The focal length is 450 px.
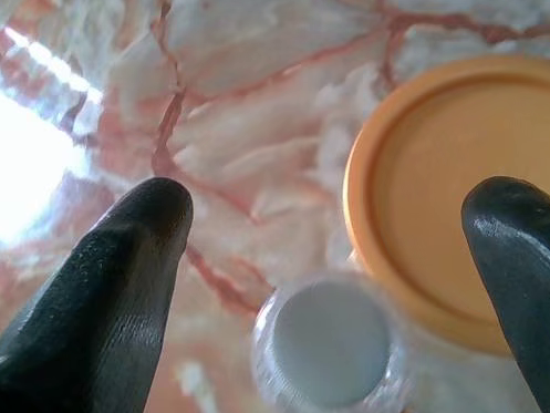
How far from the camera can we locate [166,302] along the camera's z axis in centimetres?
9.0

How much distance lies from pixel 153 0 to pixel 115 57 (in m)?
0.054

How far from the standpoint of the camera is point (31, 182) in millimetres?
312

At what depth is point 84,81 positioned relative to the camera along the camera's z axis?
329 millimetres

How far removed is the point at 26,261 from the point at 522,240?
0.966 feet

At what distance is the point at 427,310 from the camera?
0.162 metres

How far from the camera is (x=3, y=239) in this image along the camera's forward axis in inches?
11.88

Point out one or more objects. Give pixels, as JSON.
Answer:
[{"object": "small clear bottle", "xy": [327, 359]}]

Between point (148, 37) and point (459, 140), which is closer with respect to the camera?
point (459, 140)

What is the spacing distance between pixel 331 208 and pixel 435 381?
0.099 metres

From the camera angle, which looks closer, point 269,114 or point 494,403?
point 494,403

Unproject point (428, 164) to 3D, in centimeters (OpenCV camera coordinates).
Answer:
(6.6, -1.8, 19.0)

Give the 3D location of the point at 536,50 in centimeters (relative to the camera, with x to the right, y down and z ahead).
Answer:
(15.0, -9.0, 24.5)

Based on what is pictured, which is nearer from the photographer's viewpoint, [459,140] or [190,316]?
[459,140]

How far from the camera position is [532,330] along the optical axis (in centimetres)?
7.5

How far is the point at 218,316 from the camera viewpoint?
0.245m

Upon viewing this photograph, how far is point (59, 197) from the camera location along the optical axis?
0.985ft

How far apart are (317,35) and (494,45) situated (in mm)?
109
